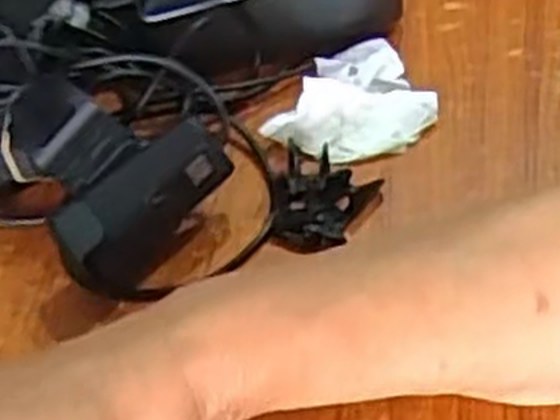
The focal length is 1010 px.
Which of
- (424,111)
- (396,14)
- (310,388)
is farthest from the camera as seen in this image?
(396,14)

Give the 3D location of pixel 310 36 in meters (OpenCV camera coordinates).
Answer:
(0.016, -0.089, 0.514)

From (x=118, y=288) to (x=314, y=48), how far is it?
0.176 metres

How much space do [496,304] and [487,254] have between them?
1.9 cm

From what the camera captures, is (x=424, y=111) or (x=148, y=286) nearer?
(x=148, y=286)

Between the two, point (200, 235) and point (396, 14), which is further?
point (396, 14)

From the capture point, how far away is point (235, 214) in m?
0.450

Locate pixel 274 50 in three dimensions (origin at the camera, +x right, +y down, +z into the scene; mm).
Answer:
(-3, -82, 514)

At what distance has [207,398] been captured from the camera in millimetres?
329

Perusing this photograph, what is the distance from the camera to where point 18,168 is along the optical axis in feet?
1.464

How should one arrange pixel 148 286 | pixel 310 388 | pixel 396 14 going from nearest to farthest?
1. pixel 310 388
2. pixel 148 286
3. pixel 396 14

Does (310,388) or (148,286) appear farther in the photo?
(148,286)

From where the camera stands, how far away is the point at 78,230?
0.411 meters

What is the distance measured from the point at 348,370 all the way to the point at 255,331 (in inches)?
1.37

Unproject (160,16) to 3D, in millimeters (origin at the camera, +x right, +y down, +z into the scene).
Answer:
(-56, -91, 474)

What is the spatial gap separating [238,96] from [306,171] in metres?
0.052

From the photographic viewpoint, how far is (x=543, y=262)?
0.343 m

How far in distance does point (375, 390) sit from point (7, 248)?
0.190 meters

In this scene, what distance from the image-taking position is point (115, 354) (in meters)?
0.330

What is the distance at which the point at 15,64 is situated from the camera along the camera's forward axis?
456 millimetres

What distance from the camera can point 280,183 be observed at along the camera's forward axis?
45.4cm

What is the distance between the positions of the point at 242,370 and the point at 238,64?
0.724 feet

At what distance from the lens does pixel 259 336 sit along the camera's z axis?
0.333 m
